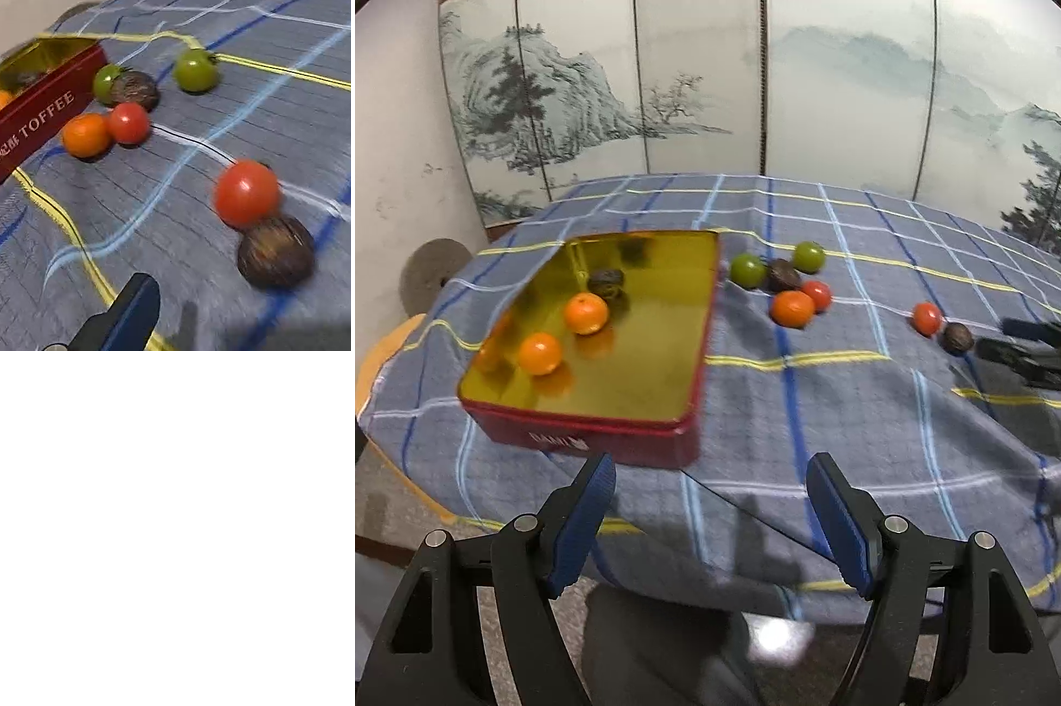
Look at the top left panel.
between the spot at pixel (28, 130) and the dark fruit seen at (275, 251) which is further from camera spot at pixel (28, 130)
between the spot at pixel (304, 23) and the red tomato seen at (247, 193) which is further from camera spot at pixel (304, 23)
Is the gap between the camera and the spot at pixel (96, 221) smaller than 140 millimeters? No.
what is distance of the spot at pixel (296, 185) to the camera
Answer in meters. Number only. 0.192
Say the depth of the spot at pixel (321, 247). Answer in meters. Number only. 0.159
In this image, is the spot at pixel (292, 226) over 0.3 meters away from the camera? No.
